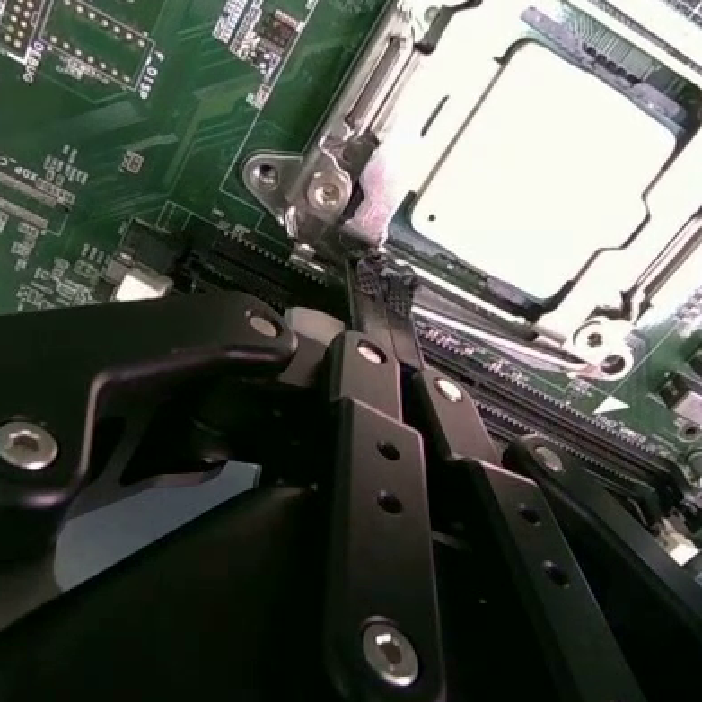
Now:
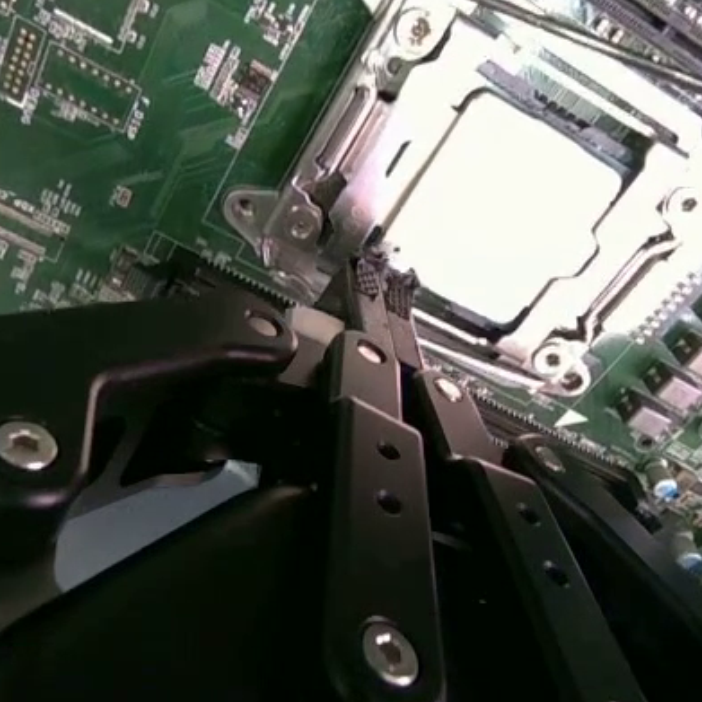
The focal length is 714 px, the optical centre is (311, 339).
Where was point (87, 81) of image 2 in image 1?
[95, 34]
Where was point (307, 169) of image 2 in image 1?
[336, 130]
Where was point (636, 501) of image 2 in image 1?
[681, 494]
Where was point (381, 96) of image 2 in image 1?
[417, 47]
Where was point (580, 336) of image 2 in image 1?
[625, 314]
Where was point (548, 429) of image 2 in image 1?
[586, 417]
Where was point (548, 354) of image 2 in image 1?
[590, 334]
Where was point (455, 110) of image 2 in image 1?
[497, 62]
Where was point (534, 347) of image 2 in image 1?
[575, 326]
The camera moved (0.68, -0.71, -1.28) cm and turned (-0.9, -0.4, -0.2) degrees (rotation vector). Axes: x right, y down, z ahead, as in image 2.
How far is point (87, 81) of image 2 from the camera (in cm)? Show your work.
Match in image 1: (95, 34)
Lens distortion: small
With the camera's turn undone = (95, 34) rotated by (0.9, 0.4, 0.2) degrees = (100, 21)
Disparity in y = 21 - 81 = -60 px
Pixels from centre = 21 - 339 = -318 px
Depth = (focal length * move down - pixels from centre * move ahead) / disparity = (714 * (-0.71) - (-318) * (-1.28)) / (-60) = (-506.94 - 407.04) / (-60) = -913.98 / (-60) = 15.2 cm
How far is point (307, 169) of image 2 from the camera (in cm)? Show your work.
Match in image 1: (336, 130)
Lens distortion: small
With the camera's turn undone = (336, 130) rotated by (0.9, 0.4, 0.2) degrees = (342, 118)
Disparity in y = 118 - 169 = -51 px
Pixels from centre = 118 - 339 = -221 px
Depth = (focal length * move down - pixels from centre * move ahead) / disparity = (714 * (-0.71) - (-221) * (-1.28)) / (-51) = (-506.94 - 282.88) / (-51) = -789.82 / (-51) = 15.5 cm
